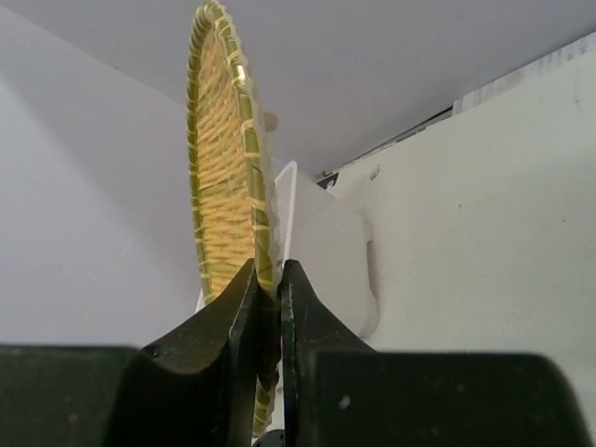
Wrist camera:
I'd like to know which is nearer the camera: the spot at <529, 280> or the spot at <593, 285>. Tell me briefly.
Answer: Looks like the spot at <593, 285>.
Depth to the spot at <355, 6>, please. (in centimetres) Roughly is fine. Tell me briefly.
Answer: Its depth is about 60 centimeters.
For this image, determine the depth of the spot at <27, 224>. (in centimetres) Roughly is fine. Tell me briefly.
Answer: 84 centimeters or so.
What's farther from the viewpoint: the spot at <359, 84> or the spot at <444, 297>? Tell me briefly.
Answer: I think the spot at <359, 84>.
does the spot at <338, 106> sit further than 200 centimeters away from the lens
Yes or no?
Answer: no
